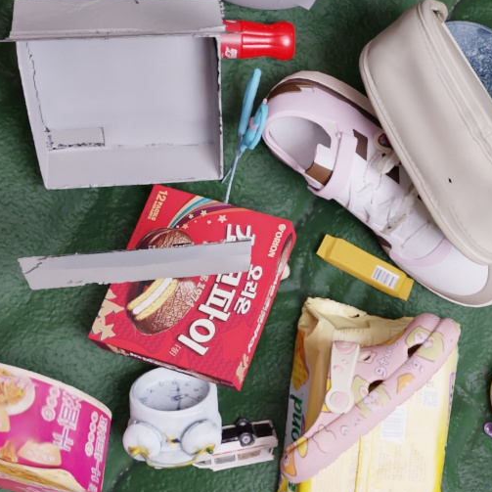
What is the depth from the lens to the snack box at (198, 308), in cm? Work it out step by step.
Edge pixels: (232, 204), (167, 368)
Actual size across the line of sight ≈ 15.7 cm
Size in pixels = √((232 − 167)² + (368 − 204)²) = 176 px
Focal length ≈ 900 px
Depth = focal length × actual size ÷ size in pixels = 900 × 15.7 ÷ 176 = 80.3 cm
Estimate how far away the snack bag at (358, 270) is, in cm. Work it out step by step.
Edge pixels: (320, 242), (411, 291)
Actual size across the line of sight ≈ 10.0 cm
Size in pixels = √((411 − 320)² + (291 − 242)²) = 103 px
Depth = focal length × actual size ÷ size in pixels = 900 × 10.0 ÷ 103 = 87.4 cm
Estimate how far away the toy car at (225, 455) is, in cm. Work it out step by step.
Edge pixels: (146, 461), (276, 435)
Actual size across the line of sight ≈ 12.2 cm
Size in pixels = √((276 − 146)² + (461 − 435)²) = 133 px
Depth = focal length × actual size ÷ size in pixels = 900 × 12.2 ÷ 133 = 82.6 cm
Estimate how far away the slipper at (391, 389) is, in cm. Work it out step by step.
Edge pixels: (280, 470), (456, 322)
Actual size across the line of sight ≈ 19.6 cm
Size in pixels = √((456 − 280)² + (470 − 322)²) = 230 px
Depth = focal length × actual size ÷ size in pixels = 900 × 19.6 ÷ 230 = 76.7 cm
